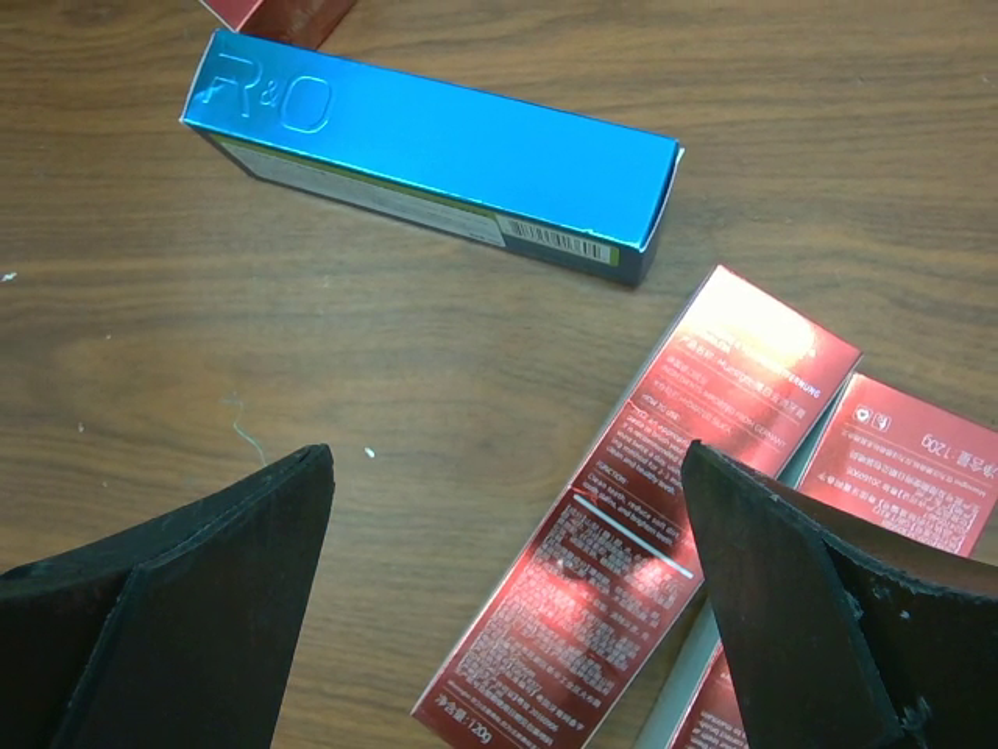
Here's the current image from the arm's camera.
Which direction must the red carton located at (743, 375) be moved, horizontally, to be centred in the photograph? Answer in JSON. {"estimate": "left"}
If you start at the red carton located at (743, 375) and move toward the blue carton located at (552, 186) in the picture, do you go down or up? Answer in JSON. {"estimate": "up"}
In the photo, does the red carton located at (743, 375) lie right or left of the blue carton located at (552, 186)? Answer in JSON. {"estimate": "right"}
With a forward move of 3.4 cm, do the fingertips end up short of where they'd be level with the red carton located at (743, 375)? Answer in JSON. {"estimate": true}
